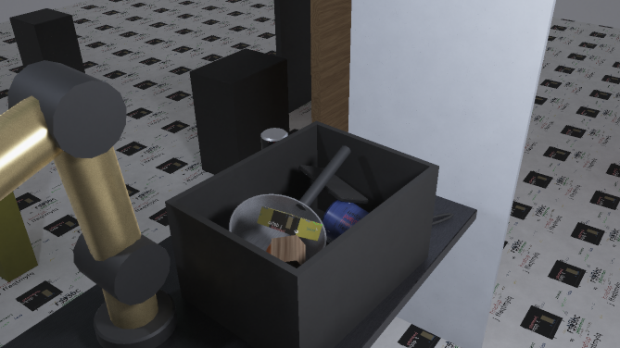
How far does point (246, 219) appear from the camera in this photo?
106.8 centimetres

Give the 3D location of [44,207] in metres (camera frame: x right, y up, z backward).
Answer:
(-1.205, -0.154, -2.651)

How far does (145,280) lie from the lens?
3.070 ft

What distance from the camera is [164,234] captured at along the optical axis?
246.8 centimetres

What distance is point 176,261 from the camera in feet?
3.454

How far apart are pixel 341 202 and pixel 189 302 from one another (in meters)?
0.341

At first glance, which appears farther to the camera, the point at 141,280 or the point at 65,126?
the point at 141,280

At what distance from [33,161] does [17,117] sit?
0.058 meters

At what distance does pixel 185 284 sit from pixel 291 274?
319 mm

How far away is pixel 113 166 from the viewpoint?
84.3 centimetres

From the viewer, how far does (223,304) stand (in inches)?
39.40

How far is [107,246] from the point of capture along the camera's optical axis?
88.9 centimetres

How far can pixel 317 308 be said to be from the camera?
0.897 m

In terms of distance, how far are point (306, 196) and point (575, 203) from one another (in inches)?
78.31

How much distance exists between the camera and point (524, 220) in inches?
99.20

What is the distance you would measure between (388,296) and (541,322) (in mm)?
1161

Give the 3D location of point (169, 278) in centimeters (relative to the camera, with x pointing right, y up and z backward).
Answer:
(-27.9, -20.6, -114.9)

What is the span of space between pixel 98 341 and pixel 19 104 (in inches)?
17.90

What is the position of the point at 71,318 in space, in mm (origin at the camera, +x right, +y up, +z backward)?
(-433, -264, -1058)
